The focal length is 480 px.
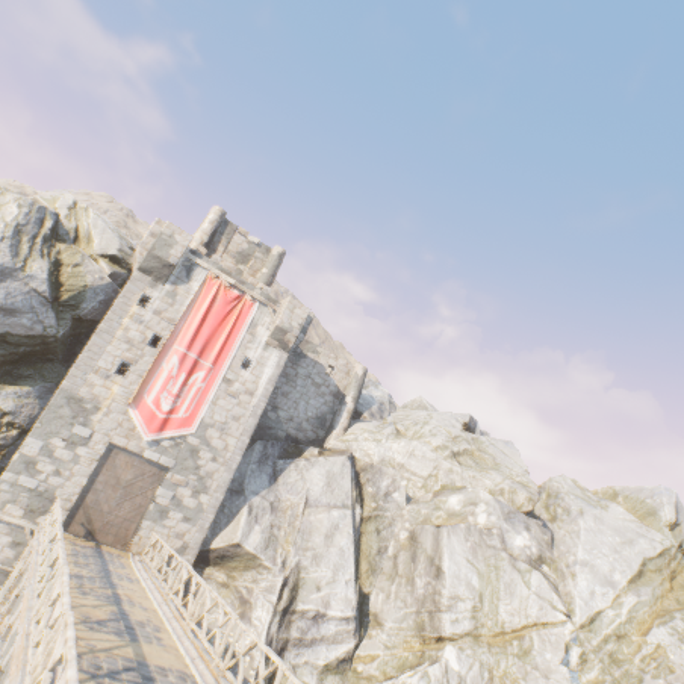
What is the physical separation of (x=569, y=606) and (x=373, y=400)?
57.1 feet

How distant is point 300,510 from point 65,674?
21291 mm

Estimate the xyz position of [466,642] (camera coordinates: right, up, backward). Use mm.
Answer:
(5531, -13185, -21459)

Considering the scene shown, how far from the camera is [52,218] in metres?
25.0

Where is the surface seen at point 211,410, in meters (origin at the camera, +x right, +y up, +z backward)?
(-6.64, -3.51, -25.25)

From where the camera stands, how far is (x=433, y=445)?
1206 inches

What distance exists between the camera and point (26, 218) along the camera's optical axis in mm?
23647

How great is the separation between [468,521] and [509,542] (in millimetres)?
2382

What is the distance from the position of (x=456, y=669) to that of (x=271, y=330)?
18.1 metres

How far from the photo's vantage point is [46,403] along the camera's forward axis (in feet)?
76.7

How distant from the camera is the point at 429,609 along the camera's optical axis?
23.0 meters

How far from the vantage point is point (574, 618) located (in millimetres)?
20836

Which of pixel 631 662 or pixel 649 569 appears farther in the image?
pixel 649 569

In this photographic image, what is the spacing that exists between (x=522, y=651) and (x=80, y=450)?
68.9 feet

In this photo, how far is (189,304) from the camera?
83.3 feet

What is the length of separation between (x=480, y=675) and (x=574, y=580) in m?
5.99

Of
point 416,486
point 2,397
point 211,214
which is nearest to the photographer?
point 2,397

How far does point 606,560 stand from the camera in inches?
903

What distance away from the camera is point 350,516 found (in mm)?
26865

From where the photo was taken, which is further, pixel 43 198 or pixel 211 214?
pixel 211 214

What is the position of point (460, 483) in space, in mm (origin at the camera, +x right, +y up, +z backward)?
(7205, -8505, -29107)

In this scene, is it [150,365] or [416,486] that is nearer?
[150,365]

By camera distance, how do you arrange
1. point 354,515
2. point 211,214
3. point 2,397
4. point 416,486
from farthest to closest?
point 211,214
point 416,486
point 354,515
point 2,397
